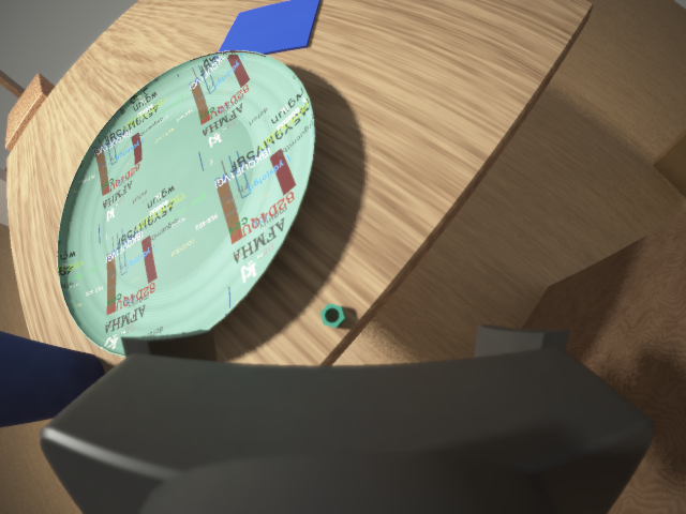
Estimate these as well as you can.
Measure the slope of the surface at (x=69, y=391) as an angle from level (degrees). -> 84
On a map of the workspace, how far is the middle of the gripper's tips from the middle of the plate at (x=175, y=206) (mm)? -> 205
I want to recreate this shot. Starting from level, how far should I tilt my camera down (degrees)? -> 71
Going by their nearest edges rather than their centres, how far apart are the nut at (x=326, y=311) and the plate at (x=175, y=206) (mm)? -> 39
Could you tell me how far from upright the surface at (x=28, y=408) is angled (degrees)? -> 6
